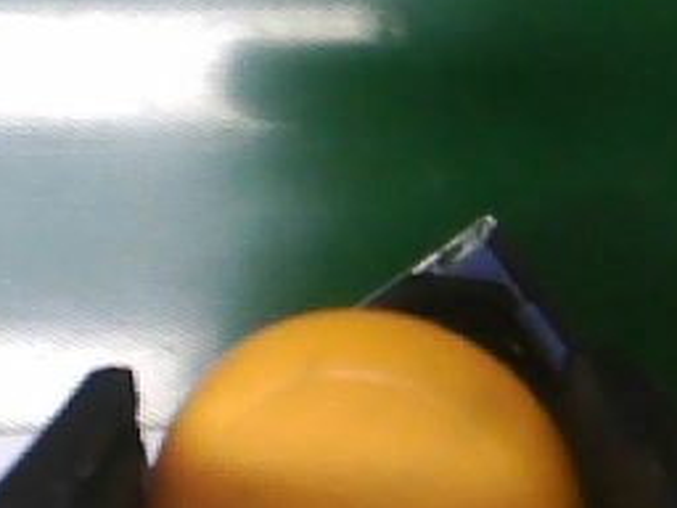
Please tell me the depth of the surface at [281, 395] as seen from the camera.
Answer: ~10.6 centimetres.
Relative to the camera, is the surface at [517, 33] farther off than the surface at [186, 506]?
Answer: Yes.
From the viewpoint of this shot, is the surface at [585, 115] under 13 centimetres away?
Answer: No.
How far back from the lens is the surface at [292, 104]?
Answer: ~22.2 centimetres.
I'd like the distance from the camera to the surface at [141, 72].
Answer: ~22.1 centimetres.
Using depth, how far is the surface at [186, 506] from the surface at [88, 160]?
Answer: ~12.7 centimetres.
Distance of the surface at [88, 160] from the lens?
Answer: ~22.3 centimetres.
